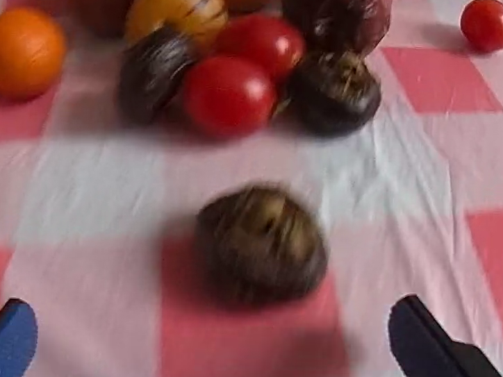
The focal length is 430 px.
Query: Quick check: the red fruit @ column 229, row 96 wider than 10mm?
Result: Yes.
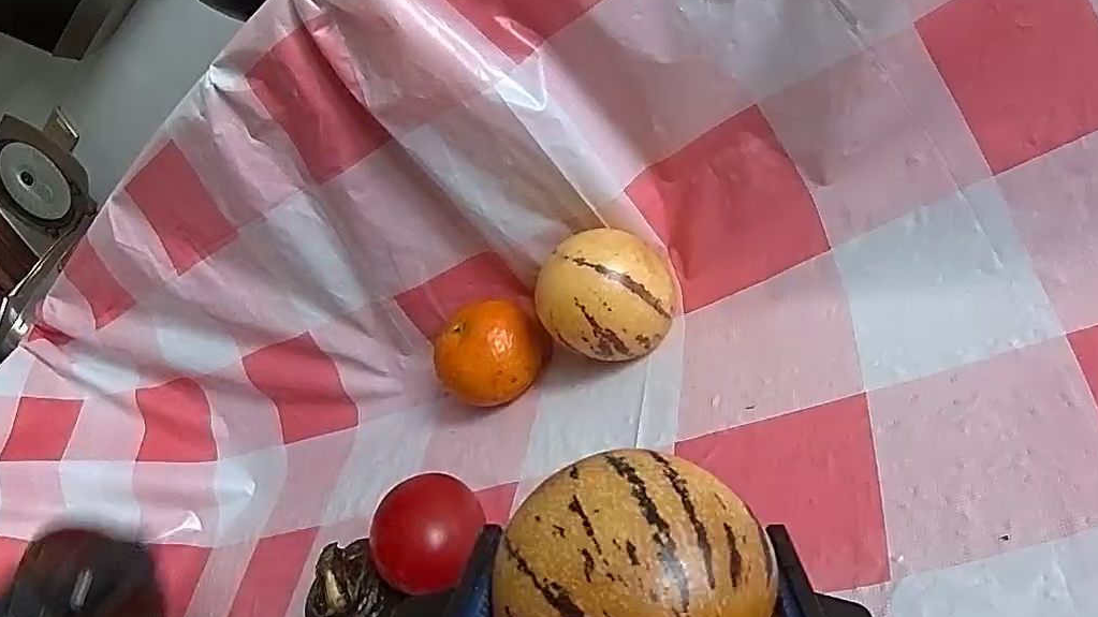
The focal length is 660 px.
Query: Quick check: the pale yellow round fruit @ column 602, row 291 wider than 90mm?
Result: No.
